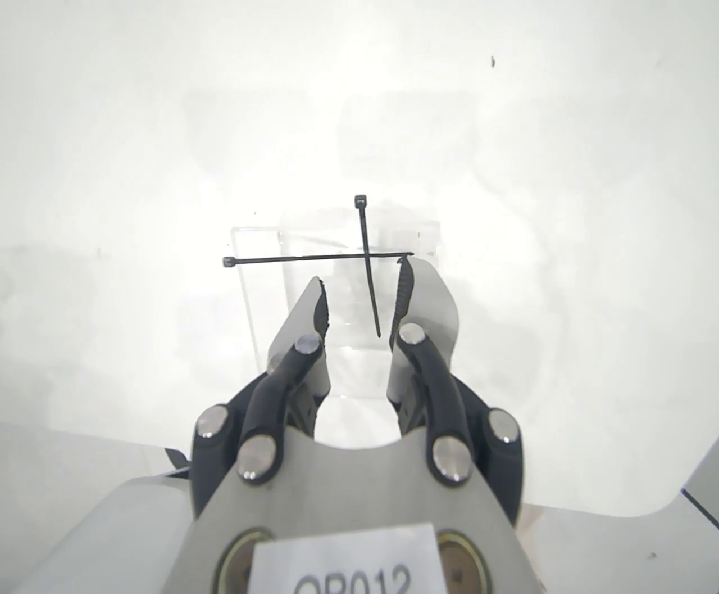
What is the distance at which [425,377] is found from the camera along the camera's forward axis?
2.88 inches

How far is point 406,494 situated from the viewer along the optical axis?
0.06 metres

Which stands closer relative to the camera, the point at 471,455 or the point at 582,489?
the point at 471,455

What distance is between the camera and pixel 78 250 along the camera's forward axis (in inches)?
6.76

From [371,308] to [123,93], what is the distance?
18.6 centimetres

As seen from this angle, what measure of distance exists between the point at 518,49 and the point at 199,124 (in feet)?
0.54

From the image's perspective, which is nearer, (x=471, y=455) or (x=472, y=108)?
(x=471, y=455)

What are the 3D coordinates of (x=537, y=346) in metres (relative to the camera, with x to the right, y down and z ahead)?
(0.111, 0.040, 0.161)

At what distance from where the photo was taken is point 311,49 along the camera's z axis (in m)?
0.12

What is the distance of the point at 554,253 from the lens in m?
0.14

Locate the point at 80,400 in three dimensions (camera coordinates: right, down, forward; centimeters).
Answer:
(-25.0, 10.2, 21.8)

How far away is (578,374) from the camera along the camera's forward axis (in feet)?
0.54

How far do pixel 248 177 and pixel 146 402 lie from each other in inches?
8.32

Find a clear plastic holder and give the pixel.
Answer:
[269, 293]

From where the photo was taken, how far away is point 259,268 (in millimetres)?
163

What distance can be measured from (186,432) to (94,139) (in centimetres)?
22.6

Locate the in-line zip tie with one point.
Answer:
[365,237]

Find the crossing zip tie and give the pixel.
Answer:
[292, 259]

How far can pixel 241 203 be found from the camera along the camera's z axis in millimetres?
151

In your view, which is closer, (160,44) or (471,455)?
(471,455)
